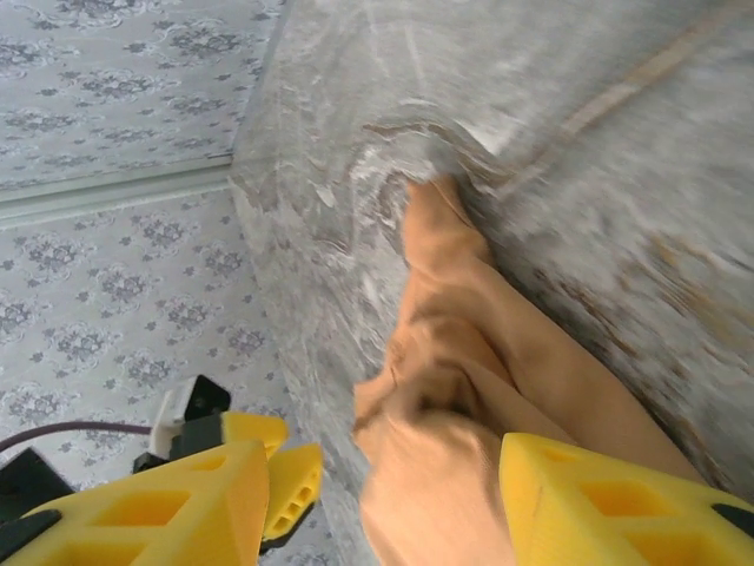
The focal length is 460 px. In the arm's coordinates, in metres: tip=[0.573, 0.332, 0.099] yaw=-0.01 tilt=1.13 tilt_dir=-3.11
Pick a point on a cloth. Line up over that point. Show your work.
Cloth: at (471, 390)
Spot straight below the gripper: (626, 360)
Error right in the picture ≈ -0.021 m
Error up in the picture ≈ -0.013 m
Picture right, in the arm's axes = (cos(yaw), sin(yaw)) = (cos(-0.01), sin(-0.01)) = (1.000, -0.010)
Picture up, in the arm's axes = (-sin(yaw), cos(yaw)) = (0.010, 1.000)
Move = error right × picture right + error up × picture up = -0.021 × (1.000, -0.010) + (-0.013) × (0.010, 1.000) = (-0.021, -0.013) m
Target = tip + move = (0.573, 0.332) + (-0.021, -0.013) = (0.552, 0.319) m
Length of the move = √((-0.021)² + (-0.013)²) = 0.025 m
Lined up before the move (within 0.02 m)? 0.025 ≥ 0.02, so no
